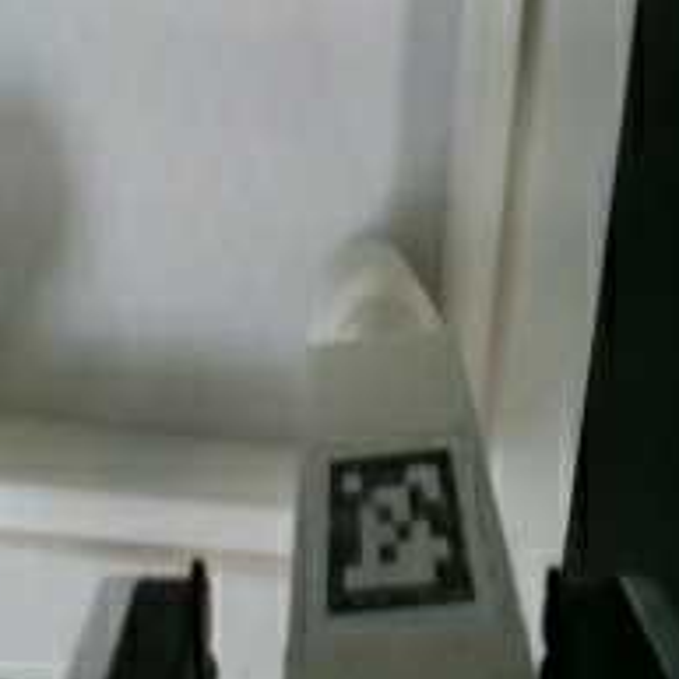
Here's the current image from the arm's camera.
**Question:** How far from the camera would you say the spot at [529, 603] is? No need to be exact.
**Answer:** Depth: 6 in.

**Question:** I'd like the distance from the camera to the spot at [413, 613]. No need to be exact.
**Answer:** 3 in.

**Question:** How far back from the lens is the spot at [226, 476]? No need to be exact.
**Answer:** Its depth is about 6 in.

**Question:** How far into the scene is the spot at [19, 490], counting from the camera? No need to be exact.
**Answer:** Depth: 5 in.

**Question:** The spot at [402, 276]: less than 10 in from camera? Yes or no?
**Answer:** Yes.

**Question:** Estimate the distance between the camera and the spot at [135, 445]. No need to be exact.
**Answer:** The depth is 6 in.

